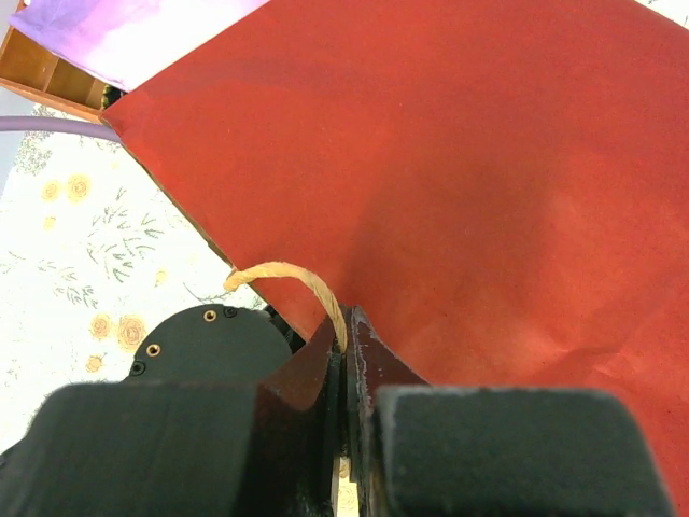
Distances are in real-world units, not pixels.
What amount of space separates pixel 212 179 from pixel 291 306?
0.080 meters

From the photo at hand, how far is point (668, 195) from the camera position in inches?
7.01

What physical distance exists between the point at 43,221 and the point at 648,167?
56.5cm

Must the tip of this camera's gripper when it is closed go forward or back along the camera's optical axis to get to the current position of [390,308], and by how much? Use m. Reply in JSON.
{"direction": "forward", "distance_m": 0.020}

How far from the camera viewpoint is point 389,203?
0.185m

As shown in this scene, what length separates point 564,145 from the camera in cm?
19.0

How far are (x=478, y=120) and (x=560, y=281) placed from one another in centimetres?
8.4

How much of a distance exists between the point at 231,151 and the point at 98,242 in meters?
0.331

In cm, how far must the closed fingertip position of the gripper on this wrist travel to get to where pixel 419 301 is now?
3.6

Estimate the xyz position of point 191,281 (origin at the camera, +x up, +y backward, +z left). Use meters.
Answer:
(-0.018, -0.414, 0.155)

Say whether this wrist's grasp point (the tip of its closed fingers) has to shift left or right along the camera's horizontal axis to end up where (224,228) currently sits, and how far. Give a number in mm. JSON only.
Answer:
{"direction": "left", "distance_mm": 55}

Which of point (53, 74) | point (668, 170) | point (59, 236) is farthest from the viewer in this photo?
point (59, 236)

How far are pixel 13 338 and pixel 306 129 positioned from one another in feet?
1.539

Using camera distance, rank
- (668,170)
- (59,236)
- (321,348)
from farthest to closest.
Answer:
(59,236), (668,170), (321,348)

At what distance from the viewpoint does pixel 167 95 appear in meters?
0.219

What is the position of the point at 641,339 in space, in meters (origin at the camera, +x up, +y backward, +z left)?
(-0.029, -0.159, -0.111)

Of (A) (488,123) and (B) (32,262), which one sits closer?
(A) (488,123)

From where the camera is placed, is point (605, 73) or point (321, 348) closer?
point (321, 348)

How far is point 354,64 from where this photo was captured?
21.3cm

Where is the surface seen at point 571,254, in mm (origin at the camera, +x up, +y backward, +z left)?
(4, -173, -92)

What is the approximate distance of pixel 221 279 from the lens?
40.5 cm

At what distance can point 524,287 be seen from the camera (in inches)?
6.68

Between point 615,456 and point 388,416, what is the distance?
0.66 inches

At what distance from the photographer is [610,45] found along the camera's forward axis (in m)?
0.207

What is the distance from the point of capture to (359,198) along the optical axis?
186 mm

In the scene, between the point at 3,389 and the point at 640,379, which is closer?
the point at 640,379

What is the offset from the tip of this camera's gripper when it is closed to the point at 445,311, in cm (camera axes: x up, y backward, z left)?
(-0.1, -1.9, -3.9)
